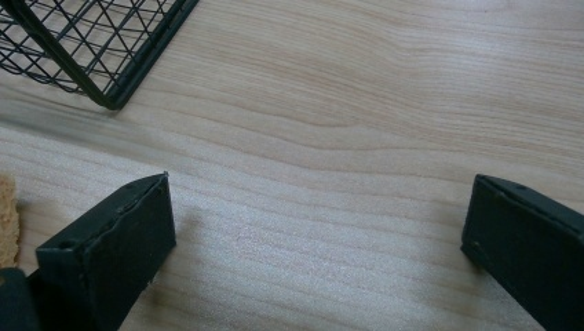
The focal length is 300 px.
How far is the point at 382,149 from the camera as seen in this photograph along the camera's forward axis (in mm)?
110

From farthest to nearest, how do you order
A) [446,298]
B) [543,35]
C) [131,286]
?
[543,35] > [446,298] > [131,286]

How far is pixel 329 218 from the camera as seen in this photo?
0.098 metres

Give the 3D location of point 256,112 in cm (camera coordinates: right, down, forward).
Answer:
(-1.3, -2.1, 11.8)

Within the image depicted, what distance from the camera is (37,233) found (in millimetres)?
96

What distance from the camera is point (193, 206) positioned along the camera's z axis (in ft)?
0.330

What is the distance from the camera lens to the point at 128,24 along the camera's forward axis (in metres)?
0.139

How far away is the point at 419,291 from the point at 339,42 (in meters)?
0.106

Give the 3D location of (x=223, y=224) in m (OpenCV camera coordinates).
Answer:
(-0.022, 0.019, 0.098)

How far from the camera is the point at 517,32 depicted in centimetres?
13.8

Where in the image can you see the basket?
(103, 62)

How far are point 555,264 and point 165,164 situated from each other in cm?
11.1

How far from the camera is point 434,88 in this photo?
0.123 m

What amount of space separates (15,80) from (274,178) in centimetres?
11.9

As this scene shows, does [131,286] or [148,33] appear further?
[148,33]

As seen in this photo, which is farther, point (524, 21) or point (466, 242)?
point (524, 21)

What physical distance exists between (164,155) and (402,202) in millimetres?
86

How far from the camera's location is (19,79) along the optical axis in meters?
0.126
